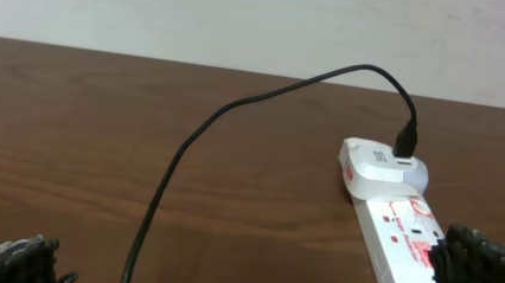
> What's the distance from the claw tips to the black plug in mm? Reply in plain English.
I estimate 289mm.
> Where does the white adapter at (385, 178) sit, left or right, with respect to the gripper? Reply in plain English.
Confirmed: right.
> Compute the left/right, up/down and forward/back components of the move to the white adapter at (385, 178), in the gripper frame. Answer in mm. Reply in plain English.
The gripper should go 128mm to the right, 107mm down and 213mm forward.
